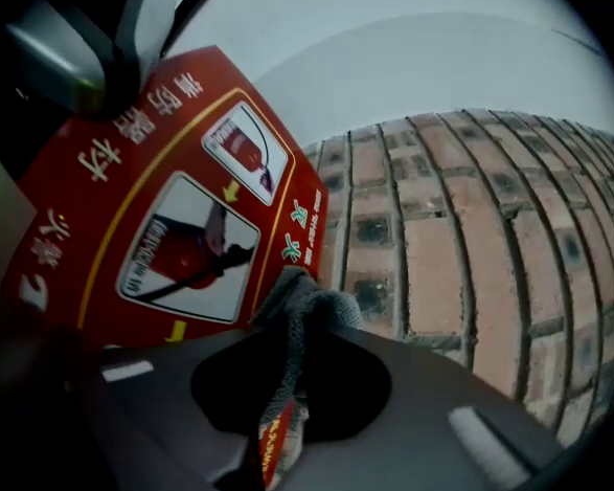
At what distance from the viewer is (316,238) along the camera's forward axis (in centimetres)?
16.1

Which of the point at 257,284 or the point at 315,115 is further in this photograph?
the point at 315,115

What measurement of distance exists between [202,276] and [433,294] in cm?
17.0

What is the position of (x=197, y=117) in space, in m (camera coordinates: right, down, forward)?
(-0.060, -0.072, 0.062)

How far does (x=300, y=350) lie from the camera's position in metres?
0.087

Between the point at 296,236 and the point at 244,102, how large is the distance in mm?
117

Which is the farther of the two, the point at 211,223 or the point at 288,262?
the point at 288,262

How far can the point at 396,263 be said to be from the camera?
0.470ft

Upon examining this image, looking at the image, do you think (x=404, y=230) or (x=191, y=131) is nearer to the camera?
(x=191, y=131)

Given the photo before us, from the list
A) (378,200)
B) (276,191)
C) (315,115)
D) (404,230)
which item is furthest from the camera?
(315,115)

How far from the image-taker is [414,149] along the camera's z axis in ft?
0.622

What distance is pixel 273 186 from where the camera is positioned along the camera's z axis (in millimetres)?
117

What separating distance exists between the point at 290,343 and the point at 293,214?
0.328 feet

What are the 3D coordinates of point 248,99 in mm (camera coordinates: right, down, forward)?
(-44, -115, 92)

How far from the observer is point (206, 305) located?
67 millimetres

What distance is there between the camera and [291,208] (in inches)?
5.28

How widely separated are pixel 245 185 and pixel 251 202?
1.2 cm

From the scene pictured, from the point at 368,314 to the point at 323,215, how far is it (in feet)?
0.376

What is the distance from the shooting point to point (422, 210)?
0.151m

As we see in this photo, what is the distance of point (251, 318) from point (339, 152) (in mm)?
300

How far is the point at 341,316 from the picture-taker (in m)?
0.102

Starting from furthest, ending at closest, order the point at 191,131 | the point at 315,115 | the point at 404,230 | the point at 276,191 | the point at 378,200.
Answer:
the point at 315,115 → the point at 378,200 → the point at 404,230 → the point at 276,191 → the point at 191,131

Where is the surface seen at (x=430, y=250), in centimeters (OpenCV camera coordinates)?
(11.8, 0.5, 13.2)
